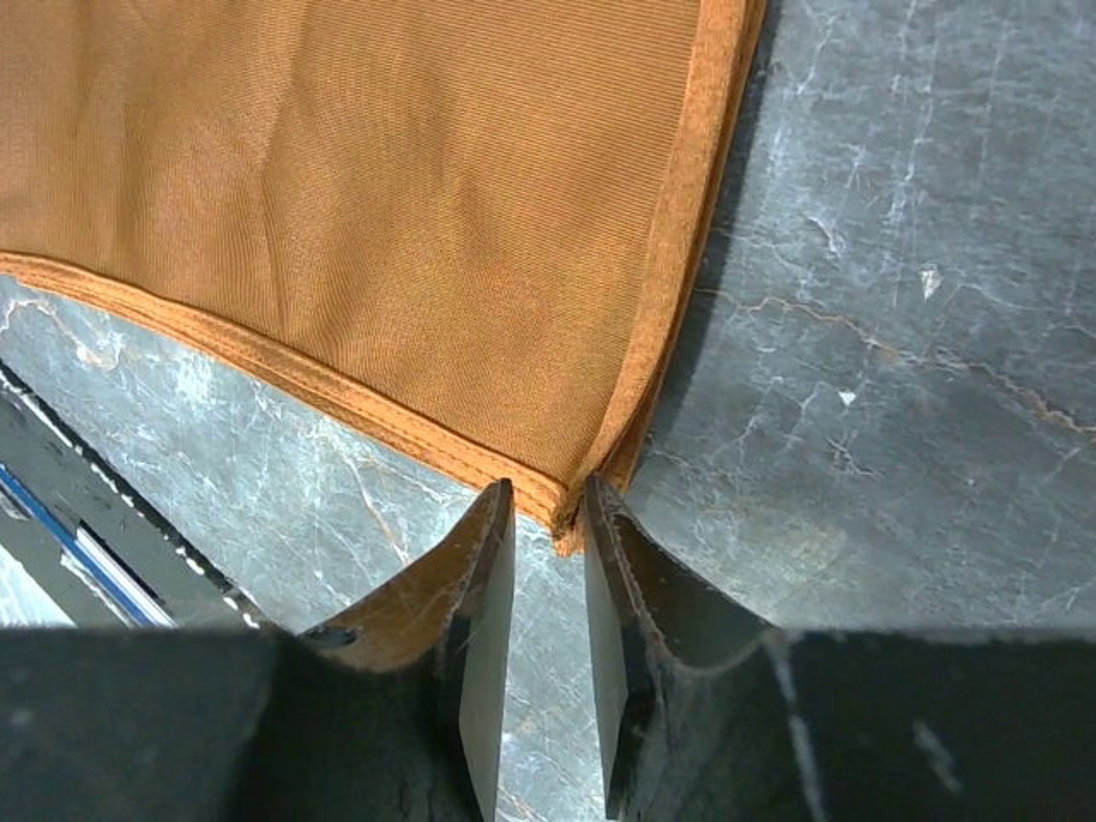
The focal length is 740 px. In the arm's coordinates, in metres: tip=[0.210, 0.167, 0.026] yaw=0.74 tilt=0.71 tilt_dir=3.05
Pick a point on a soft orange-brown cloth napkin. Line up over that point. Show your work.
Soft orange-brown cloth napkin: at (375, 189)
Spot straight below the gripper: (588, 464)
Gap right in the picture ≈ -0.058 m
Gap up in the picture ≈ 0.056 m
Picture right, in the arm's axes = (cos(yaw), sin(yaw)) = (cos(0.74), sin(0.74)) = (0.738, 0.674)
Picture up, in the arm's axes = (-sin(yaw), cos(yaw)) = (-0.674, 0.738)
Move = gap right × picture right + gap up × picture up = -0.058 × (0.738, 0.674) + 0.056 × (-0.674, 0.738) = (-0.081, 0.002) m
New position = tip + move = (0.210, 0.167) + (-0.081, 0.002) = (0.129, 0.169) m
Distance to move = √((-0.081)² + 0.002²) = 0.081 m
Already lined up (within 0.02 m)? 0.081 ≥ 0.02, so no
